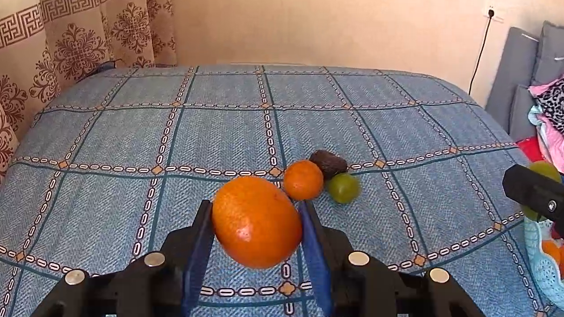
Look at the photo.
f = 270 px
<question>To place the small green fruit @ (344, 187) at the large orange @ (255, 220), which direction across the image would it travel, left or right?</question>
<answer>left</answer>
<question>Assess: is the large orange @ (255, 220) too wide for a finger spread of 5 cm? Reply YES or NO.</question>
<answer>NO</answer>
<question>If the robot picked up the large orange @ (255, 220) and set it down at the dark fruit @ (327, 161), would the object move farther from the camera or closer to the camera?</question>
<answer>farther</answer>
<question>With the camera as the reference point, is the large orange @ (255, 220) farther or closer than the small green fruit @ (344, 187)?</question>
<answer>closer</answer>
